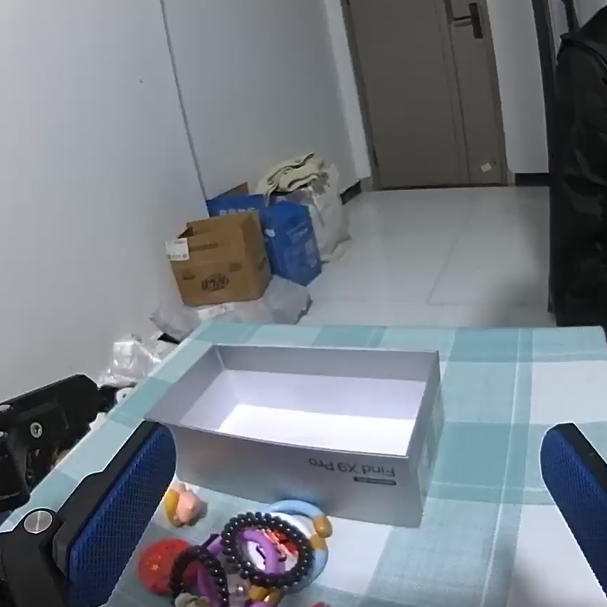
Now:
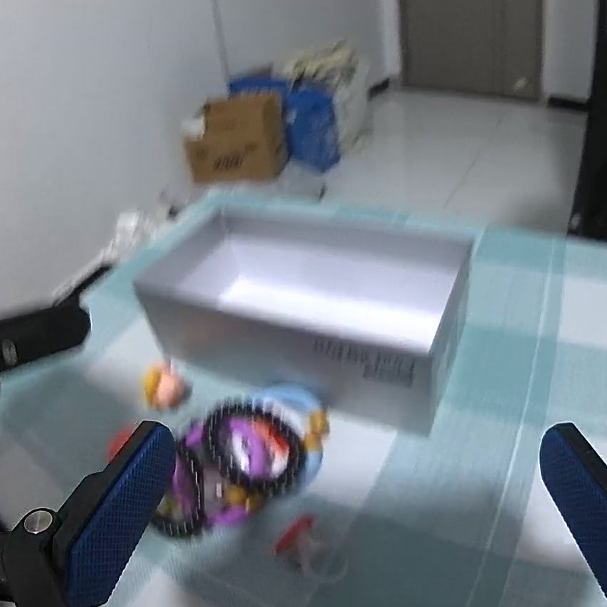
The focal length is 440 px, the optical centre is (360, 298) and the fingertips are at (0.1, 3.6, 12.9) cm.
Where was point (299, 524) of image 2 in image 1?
out of view
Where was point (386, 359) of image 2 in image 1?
[371, 465]
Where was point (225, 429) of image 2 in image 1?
[240, 539]
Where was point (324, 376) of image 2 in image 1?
[321, 485]
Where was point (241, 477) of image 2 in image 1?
[258, 576]
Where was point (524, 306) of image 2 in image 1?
[497, 396]
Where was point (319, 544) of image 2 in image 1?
out of view
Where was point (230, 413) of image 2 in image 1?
[243, 526]
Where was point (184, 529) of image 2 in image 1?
out of view
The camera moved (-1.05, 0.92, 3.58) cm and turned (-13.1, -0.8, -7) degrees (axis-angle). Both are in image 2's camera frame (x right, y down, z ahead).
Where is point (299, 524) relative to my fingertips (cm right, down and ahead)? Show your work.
Match in image 1: out of view, so can't triangulate
Depth by eye ≈ 17.2 cm
Right of the camera ≈ -2.7 cm
Down from the camera ≈ 9.8 cm
Offset = (right, down, depth) - fingertips = (-2.7, 9.8, 17.2) - (0.1, 3.6, 12.9) = (-2.8, 6.2, 4.3) cm
Between the fingers? no
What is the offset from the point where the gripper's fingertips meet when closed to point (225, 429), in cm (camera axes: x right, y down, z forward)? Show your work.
Match in image 1: (240, 539)
Lens distortion: too large to triangulate
Depth by eye ≈ 18.8 cm
Right of the camera ≈ -6.2 cm
Down from the camera ≈ 6.0 cm
Offset = (right, down, depth) - fingertips = (-6.2, 6.0, 18.8) - (0.1, 3.6, 12.9) = (-6.3, 2.4, 5.9) cm
Between the fingers? no
